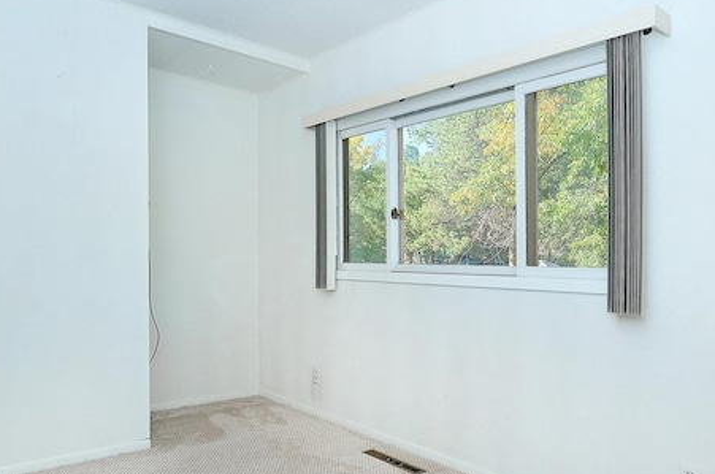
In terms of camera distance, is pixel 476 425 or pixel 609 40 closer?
pixel 609 40

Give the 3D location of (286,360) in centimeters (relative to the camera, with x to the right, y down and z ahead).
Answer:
(-51, 87, 391)

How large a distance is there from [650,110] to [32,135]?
2716 mm

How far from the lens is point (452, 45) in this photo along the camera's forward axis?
2.91m

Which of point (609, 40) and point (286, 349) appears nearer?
point (609, 40)

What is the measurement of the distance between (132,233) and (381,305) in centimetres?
145

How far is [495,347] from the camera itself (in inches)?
105

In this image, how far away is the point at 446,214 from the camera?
119 inches

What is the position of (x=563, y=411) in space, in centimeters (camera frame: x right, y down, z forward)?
(86, 73, 242)

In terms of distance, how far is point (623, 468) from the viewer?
2.23 metres

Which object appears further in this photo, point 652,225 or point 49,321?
point 49,321

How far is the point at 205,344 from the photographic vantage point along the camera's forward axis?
392cm

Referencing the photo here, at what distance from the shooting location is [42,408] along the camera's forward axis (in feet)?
8.58

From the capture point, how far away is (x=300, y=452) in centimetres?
296

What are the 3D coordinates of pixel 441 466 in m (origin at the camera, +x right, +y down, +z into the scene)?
(0.41, 1.15, 2.82)

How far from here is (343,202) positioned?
11.8 feet

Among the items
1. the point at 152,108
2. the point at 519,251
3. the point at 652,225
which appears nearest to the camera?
the point at 652,225

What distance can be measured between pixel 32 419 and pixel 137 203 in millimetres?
1198

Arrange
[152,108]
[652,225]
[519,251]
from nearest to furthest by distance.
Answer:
[652,225] → [519,251] → [152,108]

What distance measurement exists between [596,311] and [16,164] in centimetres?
269

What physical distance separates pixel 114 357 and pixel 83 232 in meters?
0.68

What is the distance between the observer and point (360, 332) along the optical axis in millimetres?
3369

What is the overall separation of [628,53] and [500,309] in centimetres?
118
